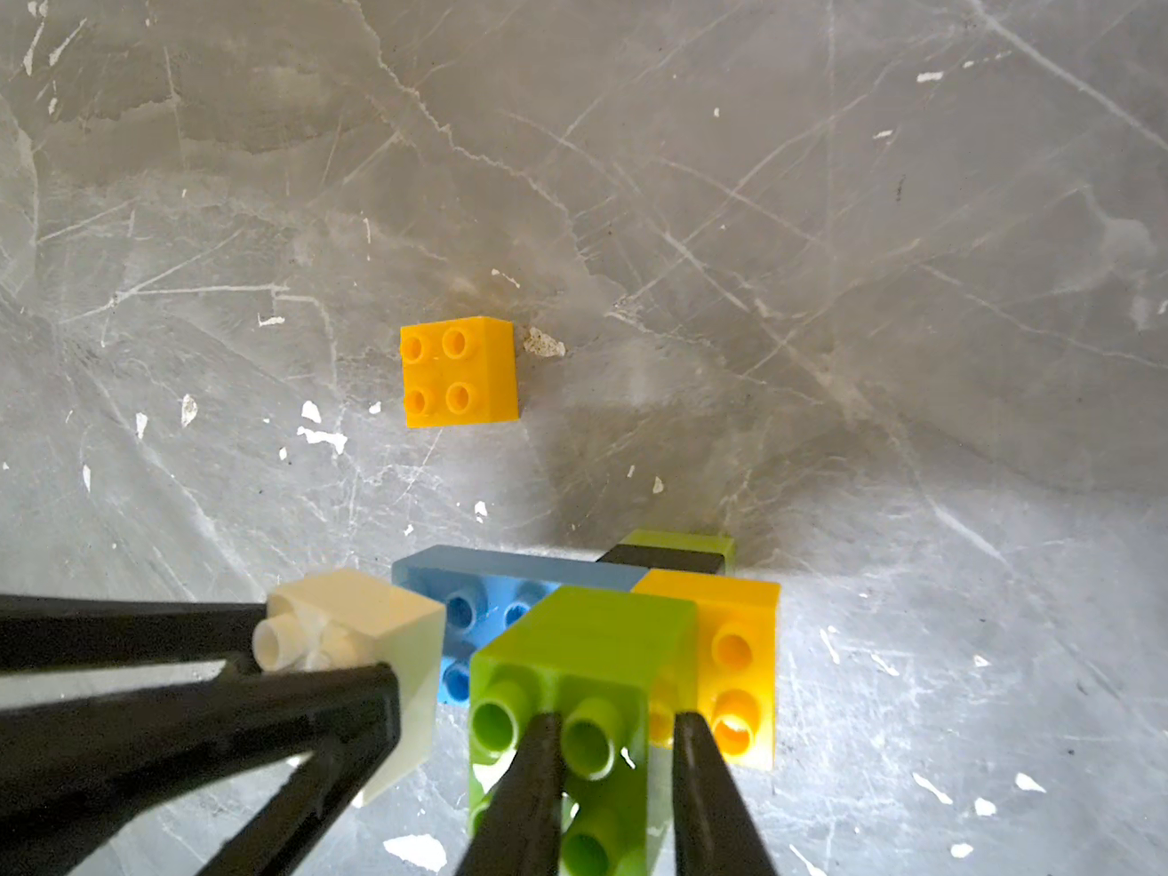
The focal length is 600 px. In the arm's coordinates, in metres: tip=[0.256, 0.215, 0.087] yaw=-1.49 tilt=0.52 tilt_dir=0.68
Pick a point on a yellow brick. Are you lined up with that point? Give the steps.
Yellow brick: at (460, 354)
Where the gripper would land: (615, 742)
Gap right in the picture ≈ -0.067 m
Gap up in the picture ≈ 0.060 m
Picture right, in the arm's axes = (cos(yaw), sin(yaw)) = (cos(-1.49), sin(-1.49)) = (0.081, -0.997)
Picture up, in the arm's axes = (-sin(yaw), cos(yaw)) = (0.997, 0.081)
Move = gap right × picture right + gap up × picture up = -0.067 × (0.081, -0.997) + 0.060 × (0.997, 0.081) = (0.054, 0.072) m
Goal = tip + move = (0.256, 0.215) + (0.054, 0.072) = (0.310, 0.287) m
Length of the move = √(0.054² + 0.072²) = 0.090 m
Lined up (within 0.02 m)? 0.090 ≥ 0.02, so no
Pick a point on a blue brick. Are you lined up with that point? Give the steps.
Blue brick: at (491, 585)
Where the gripper would land: (615, 742)
Gap right in the picture ≈ -0.040 m
Gap up in the picture ≈ 0.009 m
Picture right, in the arm's axes = (cos(yaw), sin(yaw)) = (cos(-1.49), sin(-1.49)) = (0.081, -0.997)
Picture up, in the arm's axes = (-sin(yaw), cos(yaw)) = (0.997, 0.081)
Move = gap right × picture right + gap up × picture up = -0.040 × (0.081, -0.997) + 0.009 × (0.997, 0.081) = (0.006, 0.041) m
Goal = tip + move = (0.256, 0.215) + (0.006, 0.041) = (0.262, 0.256) m
Length of the move = √(0.006² + 0.041²) = 0.041 m
Lined up (within 0.02 m)? 0.041 ≥ 0.02, so no
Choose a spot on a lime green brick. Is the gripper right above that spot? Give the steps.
Lime green brick: at (597, 658)
Where the gripper would land: (615, 742)
Gap right in the picture ≈ -0.002 m
Gap up in the picture ≈ 0.014 m
Picture right, in the arm's axes = (cos(yaw), sin(yaw)) = (cos(-1.49), sin(-1.49)) = (0.081, -0.997)
Picture up, in the arm's axes = (-sin(yaw), cos(yaw)) = (0.997, 0.081)
Move = gap right × picture right + gap up × picture up = -0.002 × (0.081, -0.997) + 0.014 × (0.997, 0.081) = (0.014, 0.003) m
Goal = tip + move = (0.256, 0.215) + (0.014, 0.003) = (0.270, 0.218) m
Length of the move = √(0.014² + 0.003²) = 0.014 m
Lined up (within 0.02 m)? 0.014 < 0.02, so yes
